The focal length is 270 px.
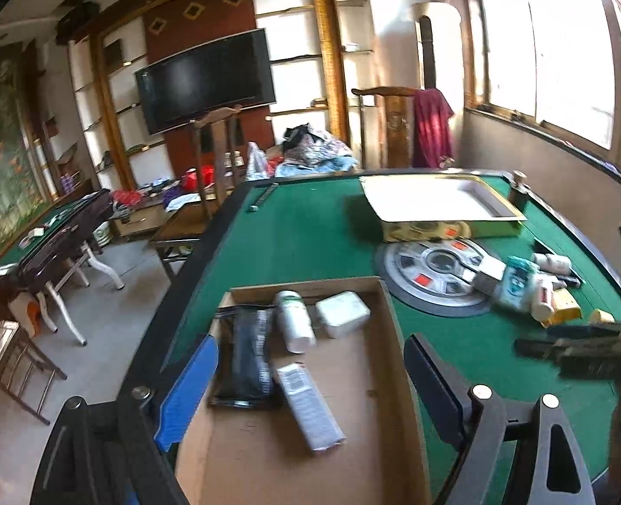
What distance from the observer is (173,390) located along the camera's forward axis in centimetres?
6.8

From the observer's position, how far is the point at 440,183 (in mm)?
597

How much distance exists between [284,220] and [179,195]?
73.28 inches

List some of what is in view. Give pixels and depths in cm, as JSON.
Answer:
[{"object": "black packet", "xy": [248, 353], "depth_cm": 25.1}, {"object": "white bottle", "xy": [295, 323], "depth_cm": 28.6}, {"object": "flat white carton", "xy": [310, 405], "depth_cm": 20.6}, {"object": "small white case", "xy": [342, 314], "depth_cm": 30.1}, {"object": "cardboard box", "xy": [393, 318], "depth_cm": 26.9}]

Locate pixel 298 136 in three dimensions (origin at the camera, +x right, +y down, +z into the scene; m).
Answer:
(-0.086, -0.857, 1.835)

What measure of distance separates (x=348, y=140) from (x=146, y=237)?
207.1cm

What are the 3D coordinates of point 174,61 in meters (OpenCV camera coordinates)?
(-1.128, -1.606, 1.591)

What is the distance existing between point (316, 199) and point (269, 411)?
49.3cm

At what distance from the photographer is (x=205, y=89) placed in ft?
5.825

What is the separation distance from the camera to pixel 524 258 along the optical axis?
0.368 metres

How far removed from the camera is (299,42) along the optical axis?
166.7cm

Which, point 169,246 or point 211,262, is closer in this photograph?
point 211,262

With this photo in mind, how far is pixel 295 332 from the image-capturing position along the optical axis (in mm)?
275

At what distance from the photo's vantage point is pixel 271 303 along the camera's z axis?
342 millimetres

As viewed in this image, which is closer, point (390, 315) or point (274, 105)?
point (390, 315)

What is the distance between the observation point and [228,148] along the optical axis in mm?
1180

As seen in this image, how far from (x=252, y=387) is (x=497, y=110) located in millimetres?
2184

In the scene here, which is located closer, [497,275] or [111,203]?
[497,275]
